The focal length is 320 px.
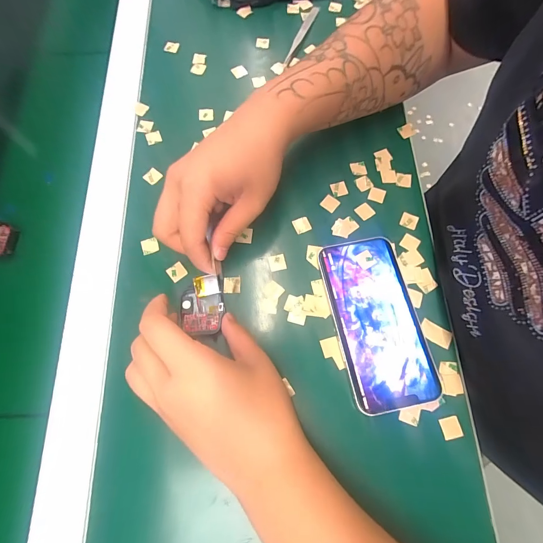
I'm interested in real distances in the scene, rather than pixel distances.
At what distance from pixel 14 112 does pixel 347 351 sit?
1.102m

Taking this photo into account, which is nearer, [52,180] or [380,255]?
[380,255]

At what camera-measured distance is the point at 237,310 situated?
0.280m

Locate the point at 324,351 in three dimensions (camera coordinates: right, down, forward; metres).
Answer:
(0.045, 0.068, 0.271)

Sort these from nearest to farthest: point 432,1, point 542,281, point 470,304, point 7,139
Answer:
point 542,281
point 470,304
point 432,1
point 7,139

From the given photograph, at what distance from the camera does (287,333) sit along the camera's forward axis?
275mm

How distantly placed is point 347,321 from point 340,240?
79 mm

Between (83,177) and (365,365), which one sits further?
(83,177)

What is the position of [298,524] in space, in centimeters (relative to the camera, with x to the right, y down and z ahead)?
(1.5, 14.1, 17.7)

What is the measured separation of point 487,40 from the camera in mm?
267

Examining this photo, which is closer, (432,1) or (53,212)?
(432,1)

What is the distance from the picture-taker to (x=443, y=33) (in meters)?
0.284

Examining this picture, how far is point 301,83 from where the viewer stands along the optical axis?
25.3cm

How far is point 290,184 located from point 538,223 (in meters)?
0.204

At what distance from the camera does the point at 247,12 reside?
15.98 inches

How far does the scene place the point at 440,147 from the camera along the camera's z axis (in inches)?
49.89

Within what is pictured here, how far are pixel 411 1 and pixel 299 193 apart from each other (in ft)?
0.601

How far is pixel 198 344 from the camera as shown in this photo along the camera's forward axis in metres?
0.213

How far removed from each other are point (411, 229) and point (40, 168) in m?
1.124

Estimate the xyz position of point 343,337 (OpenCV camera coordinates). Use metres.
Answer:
(0.061, 0.055, 0.267)

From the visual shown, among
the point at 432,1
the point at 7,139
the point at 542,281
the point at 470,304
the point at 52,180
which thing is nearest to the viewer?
the point at 542,281

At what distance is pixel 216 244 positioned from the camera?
0.264 metres

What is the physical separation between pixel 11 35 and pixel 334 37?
3.101 ft
